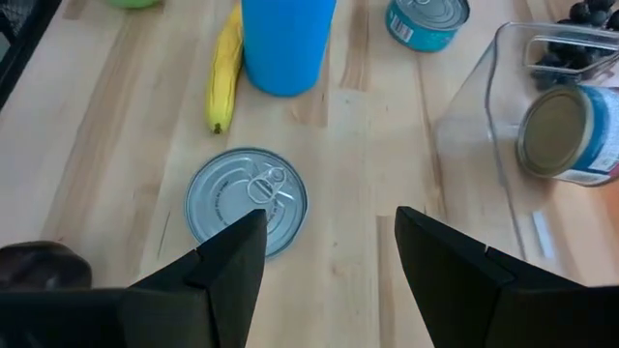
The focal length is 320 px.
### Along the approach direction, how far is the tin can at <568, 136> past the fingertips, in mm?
approximately 148 millimeters

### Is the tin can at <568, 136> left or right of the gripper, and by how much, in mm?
right: 197 millimeters

